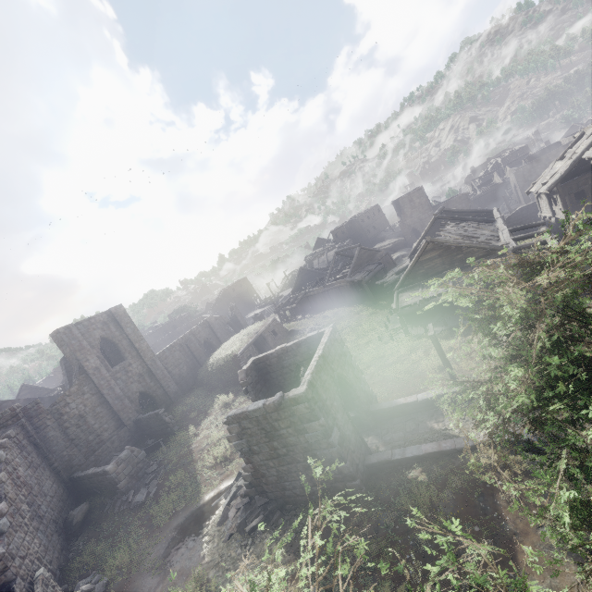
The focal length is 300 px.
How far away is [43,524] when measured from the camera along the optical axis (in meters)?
15.6

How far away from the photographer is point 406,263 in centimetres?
3244

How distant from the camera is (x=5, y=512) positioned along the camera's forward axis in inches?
528

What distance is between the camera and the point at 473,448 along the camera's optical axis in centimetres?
1060

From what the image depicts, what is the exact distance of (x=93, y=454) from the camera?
72.5 feet

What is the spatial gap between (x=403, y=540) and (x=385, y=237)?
62393 millimetres

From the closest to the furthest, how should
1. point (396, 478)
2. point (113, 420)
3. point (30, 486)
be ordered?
1. point (396, 478)
2. point (30, 486)
3. point (113, 420)

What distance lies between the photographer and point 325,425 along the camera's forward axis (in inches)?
430

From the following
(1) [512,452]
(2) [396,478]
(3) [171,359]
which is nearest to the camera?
(1) [512,452]

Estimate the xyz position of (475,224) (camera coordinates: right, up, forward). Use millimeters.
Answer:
(16895, 6732, 27797)

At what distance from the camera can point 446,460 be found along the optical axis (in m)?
10.7

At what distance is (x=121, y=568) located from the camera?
1385 cm

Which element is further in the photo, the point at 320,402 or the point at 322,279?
the point at 322,279

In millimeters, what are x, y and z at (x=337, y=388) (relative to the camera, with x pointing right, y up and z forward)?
(1832, -4096, 13172)

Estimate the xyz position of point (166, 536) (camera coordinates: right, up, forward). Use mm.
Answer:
(-6379, -11866, 14633)

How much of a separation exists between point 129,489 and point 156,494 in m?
1.86

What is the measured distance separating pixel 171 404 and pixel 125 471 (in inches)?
401

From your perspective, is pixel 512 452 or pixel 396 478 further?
pixel 396 478

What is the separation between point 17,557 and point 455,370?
22630mm

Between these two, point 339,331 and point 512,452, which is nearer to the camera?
point 512,452

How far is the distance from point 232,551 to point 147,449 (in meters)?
13.2

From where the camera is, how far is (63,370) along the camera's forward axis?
104 feet

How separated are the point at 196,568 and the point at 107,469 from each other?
362 inches
